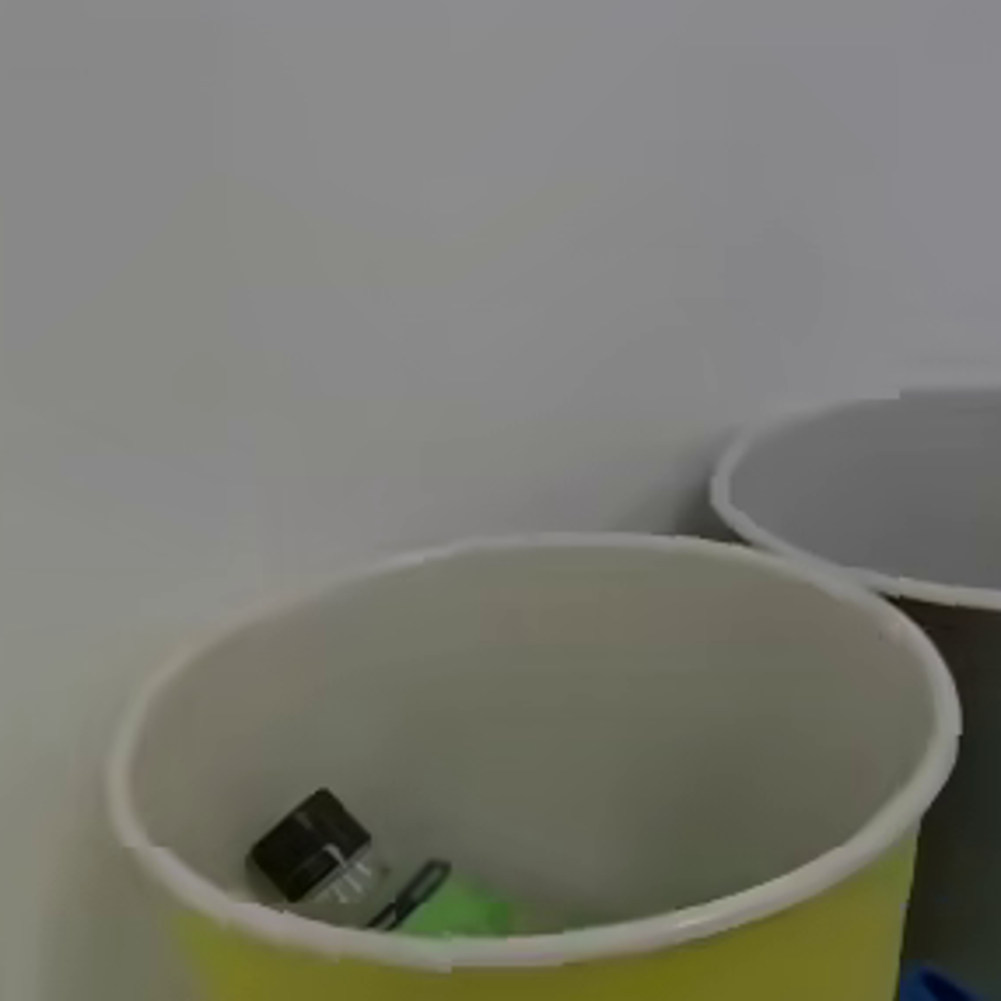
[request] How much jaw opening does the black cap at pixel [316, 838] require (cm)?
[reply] 3.4cm.
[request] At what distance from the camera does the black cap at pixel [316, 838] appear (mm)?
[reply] 432mm.
